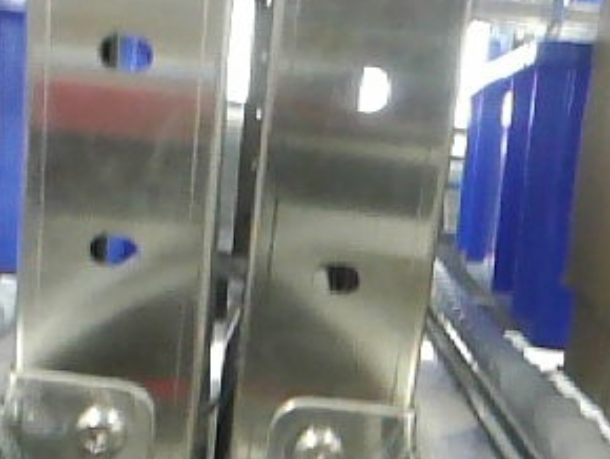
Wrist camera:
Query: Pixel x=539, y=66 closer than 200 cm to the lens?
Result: Yes.
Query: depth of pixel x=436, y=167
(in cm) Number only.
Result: 26.5
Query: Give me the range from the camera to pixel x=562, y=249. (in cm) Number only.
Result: 57.6
